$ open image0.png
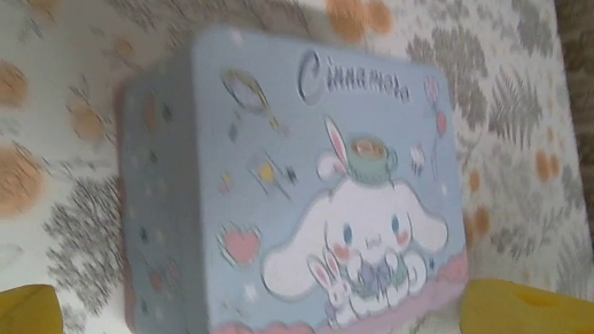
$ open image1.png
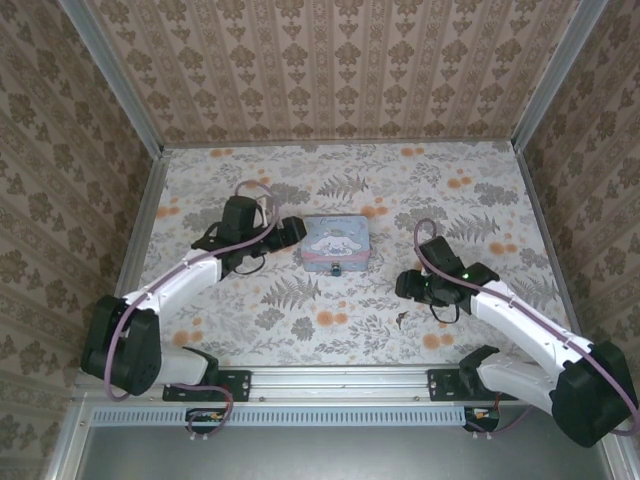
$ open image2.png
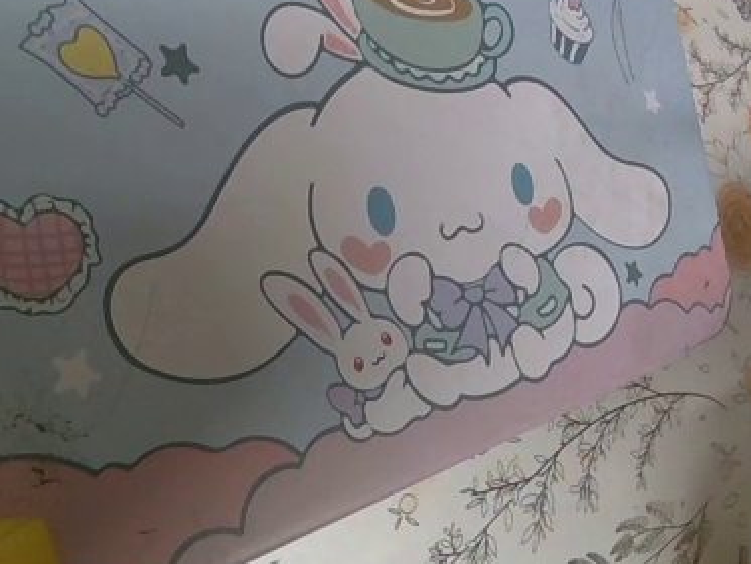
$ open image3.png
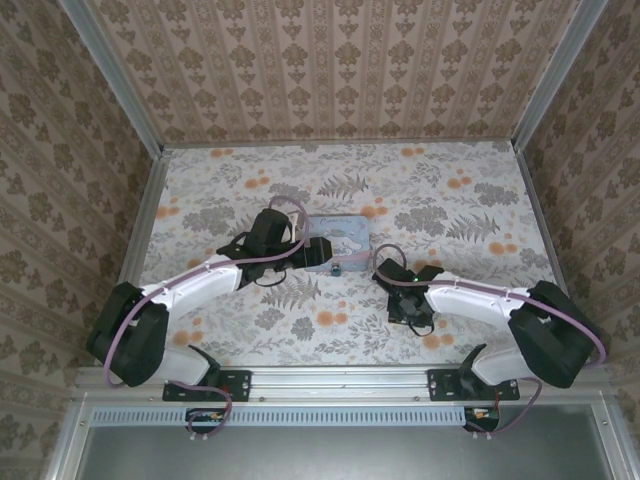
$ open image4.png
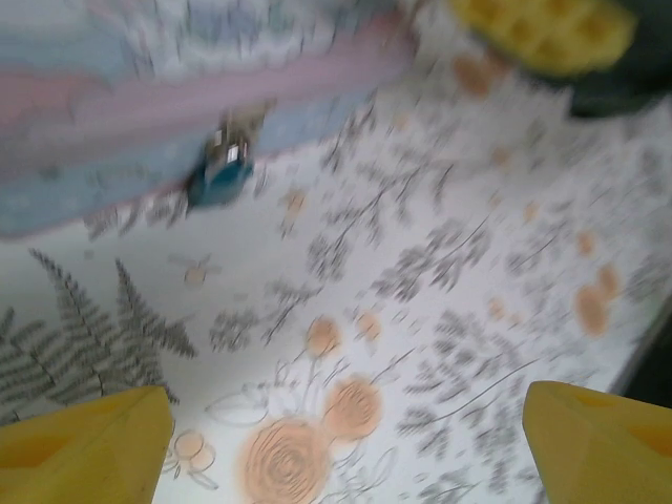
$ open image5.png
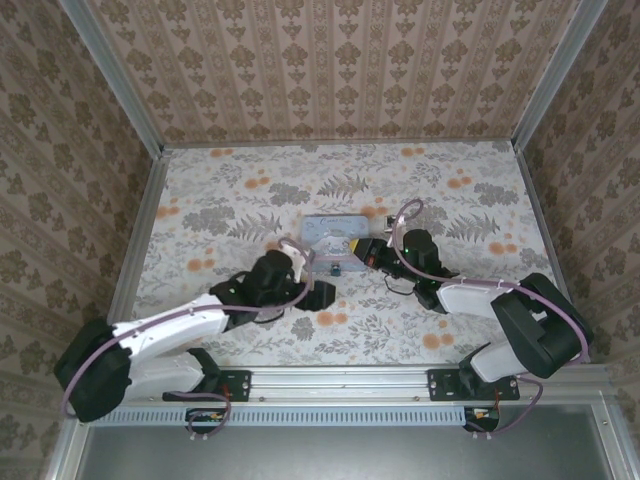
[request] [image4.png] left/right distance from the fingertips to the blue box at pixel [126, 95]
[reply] Left: 58 millimetres.
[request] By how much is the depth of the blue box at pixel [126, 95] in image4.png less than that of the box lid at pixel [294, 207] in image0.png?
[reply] 66 millimetres.
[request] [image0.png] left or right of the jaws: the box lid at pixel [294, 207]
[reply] Right.
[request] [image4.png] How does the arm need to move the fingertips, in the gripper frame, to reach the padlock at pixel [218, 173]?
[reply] Left: 50 millimetres, up: 30 millimetres, forward: 89 millimetres.
